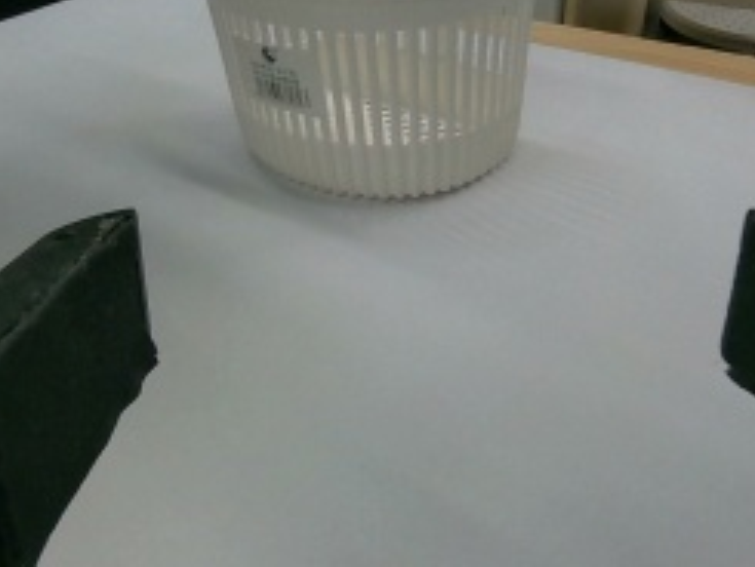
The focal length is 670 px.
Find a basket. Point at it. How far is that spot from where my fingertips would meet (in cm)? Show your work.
Where the fingertips would meet: at (427, 235), depth ≈ 11.2 cm
Basket: at (377, 97), depth ≈ 27.4 cm
Ahead = object depth - fingertip depth = 27.4 - 11.2 = 16.2 cm
Right of the fingertips ≈ -0.8 cm
Down from the fingertips ≈ -4.7 cm
Straight-line distance = sqrt(ahead^2 + right^2 + down^2) = sqrt(16.2^2 + (-0.8)^2 + (-4.7)^2) = 16.9 cm
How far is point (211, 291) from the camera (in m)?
0.262
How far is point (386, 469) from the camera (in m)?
0.192
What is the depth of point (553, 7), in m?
1.517
